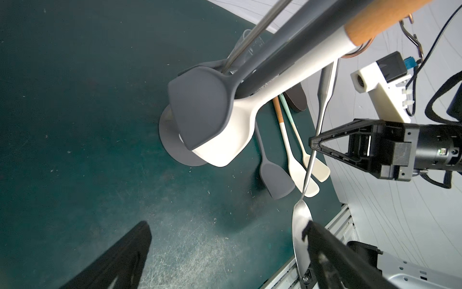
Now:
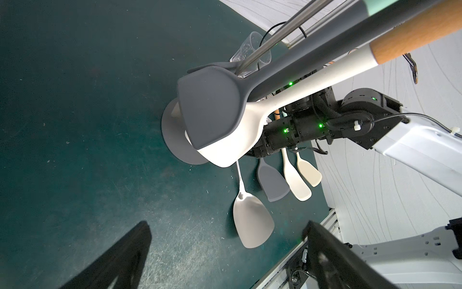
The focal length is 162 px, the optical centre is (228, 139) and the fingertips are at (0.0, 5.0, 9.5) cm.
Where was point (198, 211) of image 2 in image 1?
[200, 212]
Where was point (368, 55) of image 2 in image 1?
[344, 37]
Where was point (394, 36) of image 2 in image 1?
[366, 15]
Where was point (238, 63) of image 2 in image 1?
[224, 61]
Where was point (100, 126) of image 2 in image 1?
[99, 134]
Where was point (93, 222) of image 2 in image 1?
[95, 226]
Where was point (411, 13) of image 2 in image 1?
out of view
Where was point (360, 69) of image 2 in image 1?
[338, 54]
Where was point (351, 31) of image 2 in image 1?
[326, 16]
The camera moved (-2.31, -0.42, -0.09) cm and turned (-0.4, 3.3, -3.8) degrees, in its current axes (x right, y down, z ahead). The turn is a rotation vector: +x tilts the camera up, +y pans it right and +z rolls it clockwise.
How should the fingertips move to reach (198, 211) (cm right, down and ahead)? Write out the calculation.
Match in image 1: (200, 212)
Lens distortion: small
With the camera's turn undone = (200, 212) rotated by (0.4, -3.3, 3.8) degrees = (186, 209)
Parallax in x = 186 - 198 = -12 px
Pixels from centre = 186 - 228 = -42 px
Depth = (focal length * move right - pixels from centre * move ahead) / parallax = (162 * (-2.31) - (-42) * (-0.09)) / (-12) = (-374.22 - 3.78) / (-12) = -378 / (-12) = 31.5 cm
Right of the camera: about -5.8 cm
Down from the camera: about 13.2 cm
Offset = (right, down, depth) - fingertips = (-5.8, 13.2, 31.5) - (0.0, 5.0, 9.5) = (-5.8, 8.2, 22.0) cm
Would closing now pinch that exact spot? no
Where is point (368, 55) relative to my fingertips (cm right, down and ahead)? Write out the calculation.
Match in image 1: (344, 37)
Lens distortion: small
With the camera's turn undone = (344, 37) rotated by (0.4, -3.3, 3.8) degrees = (337, 47)
Parallax in x = 337 - 368 = -31 px
Pixels from centre = 337 - 228 = 109 px
Depth = (focal length * move right - pixels from centre * move ahead) / parallax = (162 * (-2.31) - 109 * (-0.09)) / (-31) = (-374.22 - (-9.81)) / (-31) = -364.41 / (-31) = 11.8 cm
Right of the camera: about 10.3 cm
Down from the camera: about -5.7 cm
Offset = (right, down, depth) - fingertips = (10.3, -5.7, 11.8) - (0.0, 5.0, 9.5) = (10.3, -10.7, 2.3) cm
Would closing now pinch that exact spot? no
